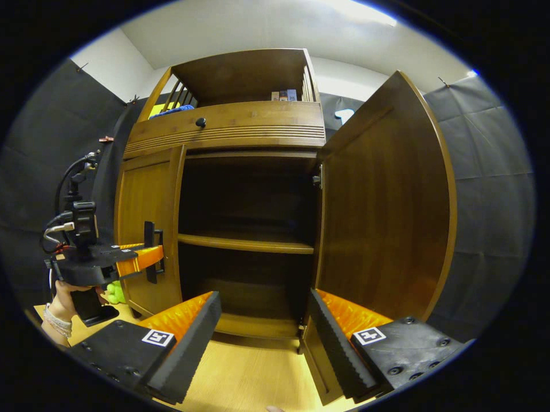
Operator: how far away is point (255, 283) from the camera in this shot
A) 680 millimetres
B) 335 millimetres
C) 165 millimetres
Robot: A
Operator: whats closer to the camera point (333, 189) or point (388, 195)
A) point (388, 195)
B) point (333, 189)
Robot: A
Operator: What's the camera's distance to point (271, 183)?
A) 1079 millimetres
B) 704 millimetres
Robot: B
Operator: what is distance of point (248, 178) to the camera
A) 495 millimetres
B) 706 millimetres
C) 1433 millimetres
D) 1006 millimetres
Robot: B
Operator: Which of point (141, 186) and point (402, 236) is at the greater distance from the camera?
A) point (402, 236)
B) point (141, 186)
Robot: B
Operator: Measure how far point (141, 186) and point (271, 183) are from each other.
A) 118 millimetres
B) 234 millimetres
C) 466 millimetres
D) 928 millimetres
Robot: C
